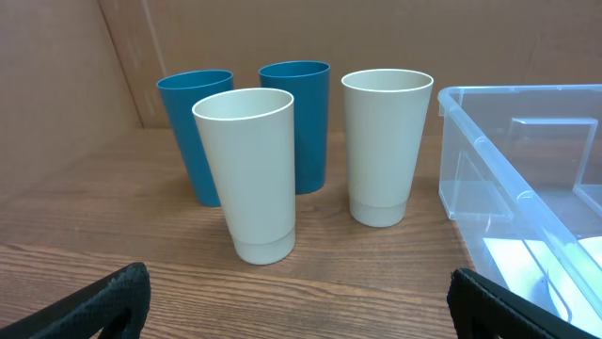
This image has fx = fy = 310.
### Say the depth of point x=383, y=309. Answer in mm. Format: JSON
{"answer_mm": 271}

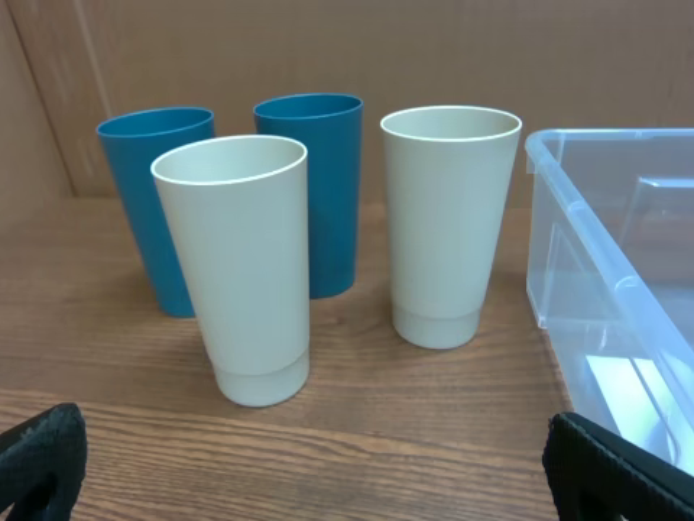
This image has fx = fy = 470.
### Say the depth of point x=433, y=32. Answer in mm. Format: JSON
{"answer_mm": 517}

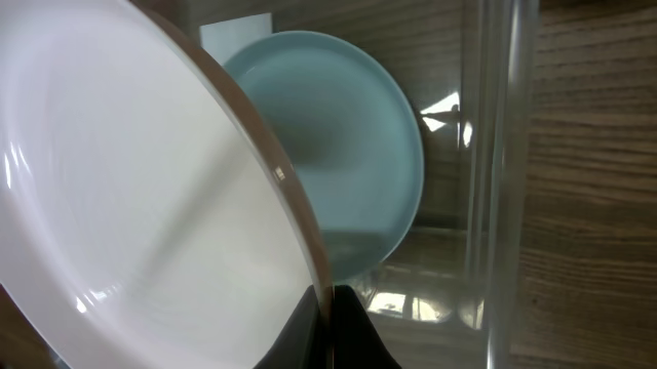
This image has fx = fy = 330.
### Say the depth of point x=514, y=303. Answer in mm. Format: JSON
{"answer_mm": 237}

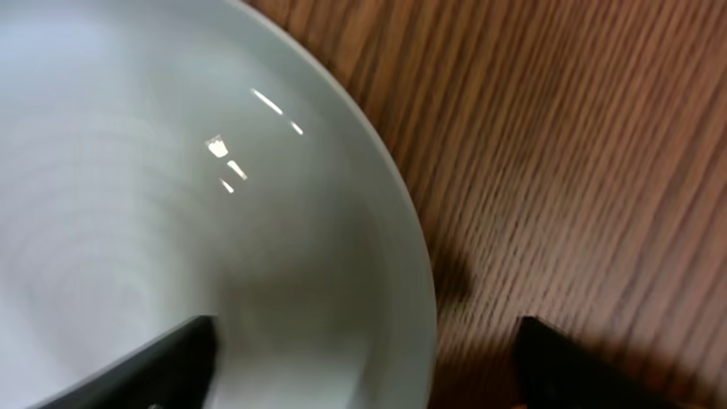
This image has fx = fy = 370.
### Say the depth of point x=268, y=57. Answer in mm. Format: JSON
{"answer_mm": 94}

